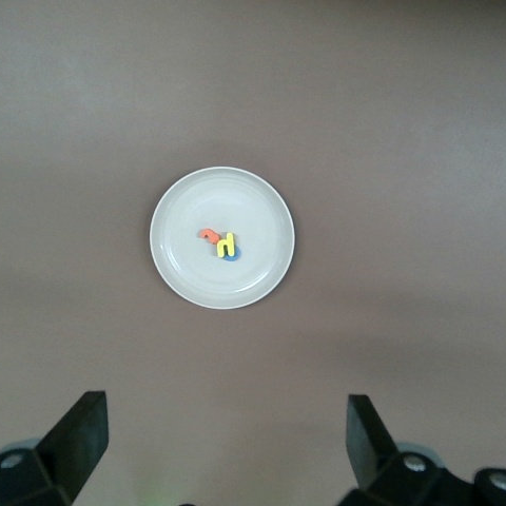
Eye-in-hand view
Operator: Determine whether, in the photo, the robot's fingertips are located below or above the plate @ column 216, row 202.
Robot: below
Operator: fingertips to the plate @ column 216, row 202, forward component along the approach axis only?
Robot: 0.417 m
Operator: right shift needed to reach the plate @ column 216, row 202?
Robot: nope
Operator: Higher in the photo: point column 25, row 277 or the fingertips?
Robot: point column 25, row 277
